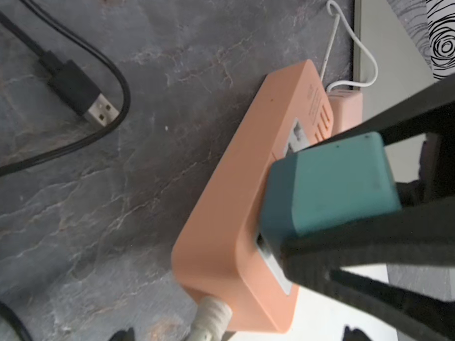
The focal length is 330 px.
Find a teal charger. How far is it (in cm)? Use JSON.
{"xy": [330, 185], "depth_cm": 11.5}
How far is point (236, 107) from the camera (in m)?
0.208
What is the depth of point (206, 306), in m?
0.126
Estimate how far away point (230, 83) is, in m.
0.206
